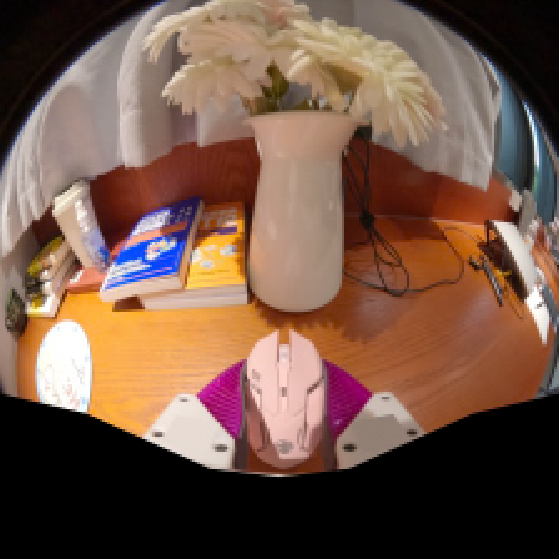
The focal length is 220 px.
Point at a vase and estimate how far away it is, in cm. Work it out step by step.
Location: (295, 250)
Opposite edges: (255, 210), (343, 210)
Span in pixels = 343 - 255 = 88 px
Physical span ~ 8.8 cm
Depth = focal length * physical span / span in pixels = 220 * 8.8 / 88 = 22.0 cm
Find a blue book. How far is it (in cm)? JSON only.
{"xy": [153, 258], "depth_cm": 25.4}
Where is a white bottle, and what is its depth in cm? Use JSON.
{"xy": [96, 255], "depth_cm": 25.6}
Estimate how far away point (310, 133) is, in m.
0.132
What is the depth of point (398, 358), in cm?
21.8
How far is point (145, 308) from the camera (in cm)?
26.1
